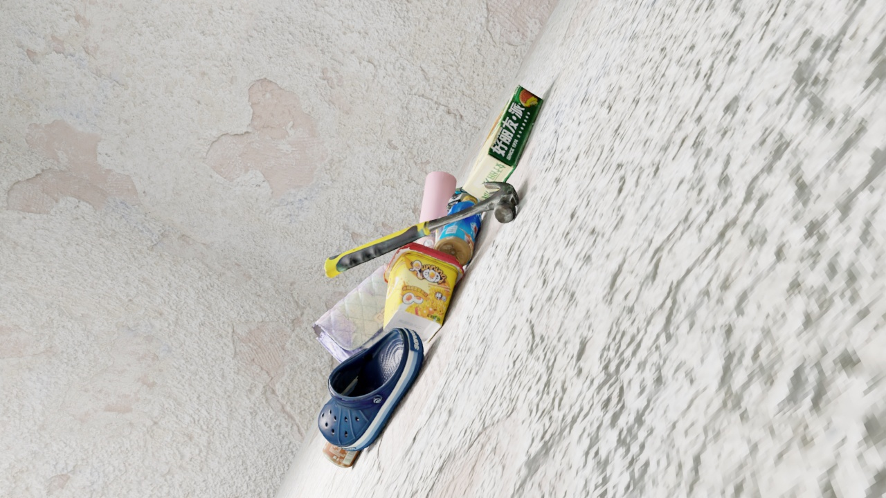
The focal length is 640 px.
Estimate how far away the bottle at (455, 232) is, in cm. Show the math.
Opposite edges: (473, 196), (448, 254)
True size ~ 11.2 cm
Size in pixels = sqrt((473 - 448)**2 + (254 - 196)**2) = 63 px
Distance = focal length * true size / size in pixels = 640 * 11.2 / 63 = 113.8 cm
